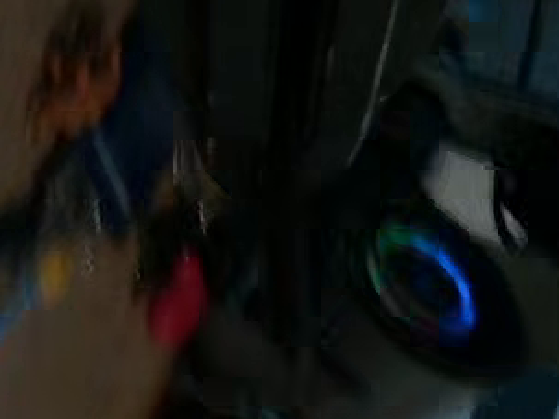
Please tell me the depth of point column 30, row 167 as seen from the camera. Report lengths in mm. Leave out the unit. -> 226
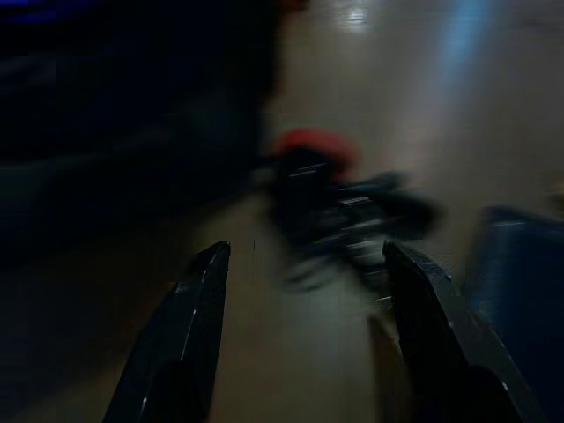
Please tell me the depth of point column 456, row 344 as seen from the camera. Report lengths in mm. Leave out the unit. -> 67
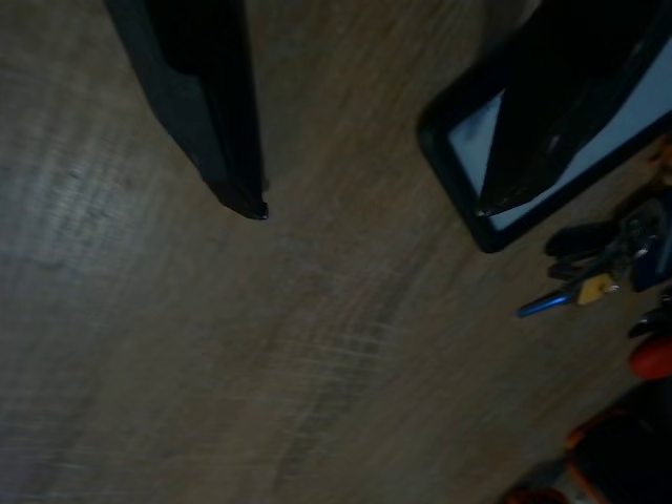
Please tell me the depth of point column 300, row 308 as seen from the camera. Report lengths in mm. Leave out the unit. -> 153
